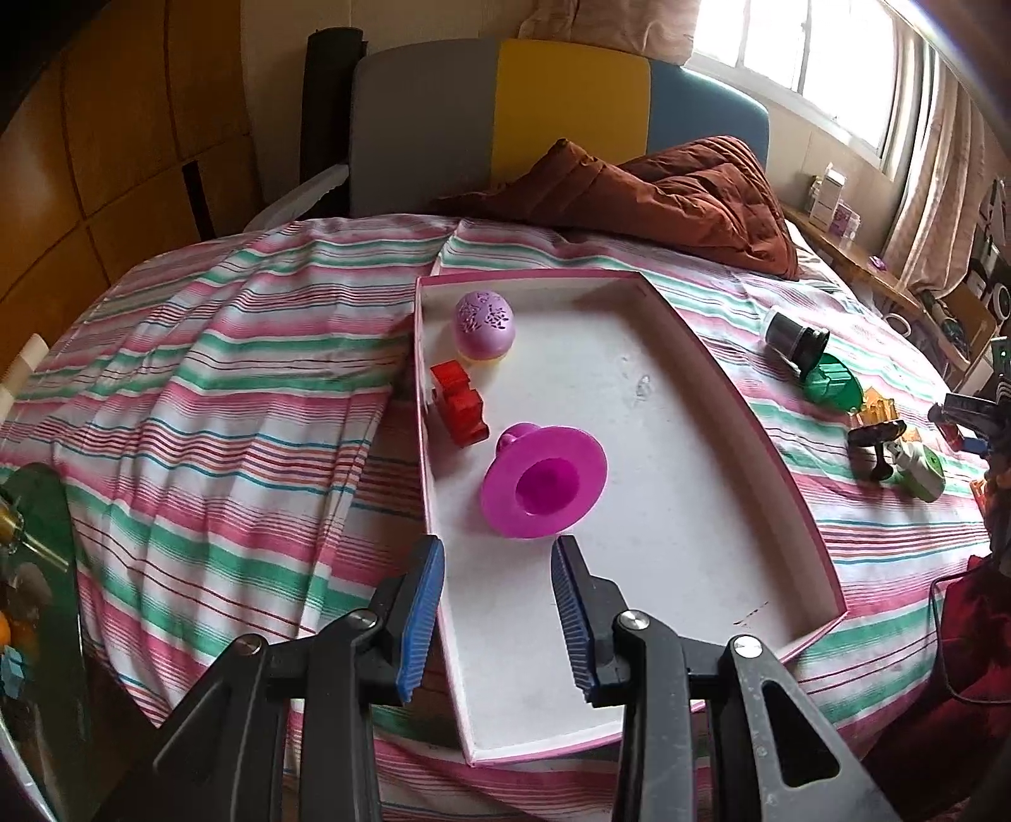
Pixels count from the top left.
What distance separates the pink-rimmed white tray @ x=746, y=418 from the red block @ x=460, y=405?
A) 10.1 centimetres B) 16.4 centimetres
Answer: B
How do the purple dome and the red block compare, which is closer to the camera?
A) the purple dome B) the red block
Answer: B
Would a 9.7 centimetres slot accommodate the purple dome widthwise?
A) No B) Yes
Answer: B
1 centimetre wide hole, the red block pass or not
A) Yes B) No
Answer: B
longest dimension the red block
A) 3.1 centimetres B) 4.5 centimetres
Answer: B
